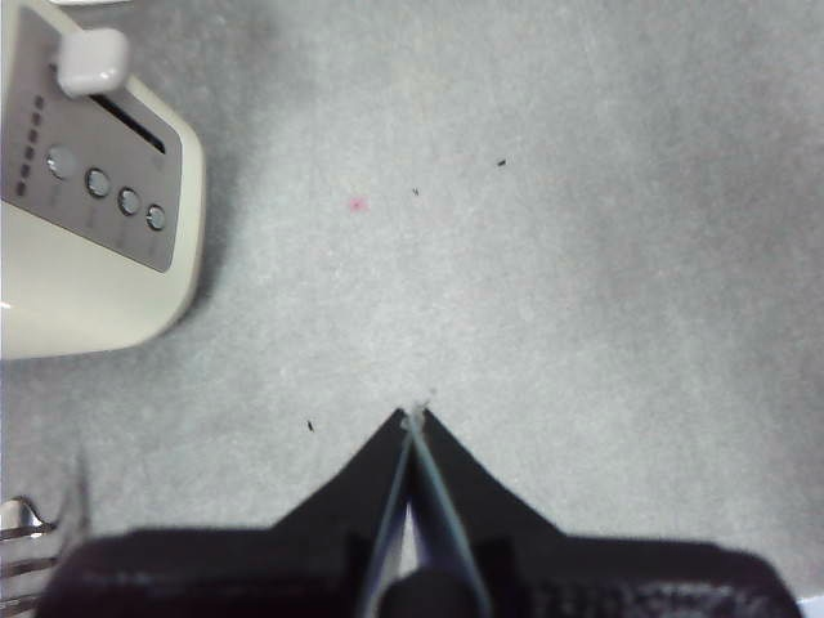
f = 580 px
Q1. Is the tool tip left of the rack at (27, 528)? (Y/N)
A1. N

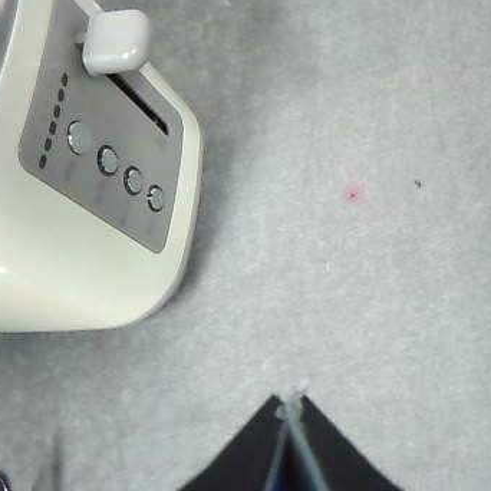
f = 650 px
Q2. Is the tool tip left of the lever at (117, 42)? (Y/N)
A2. N

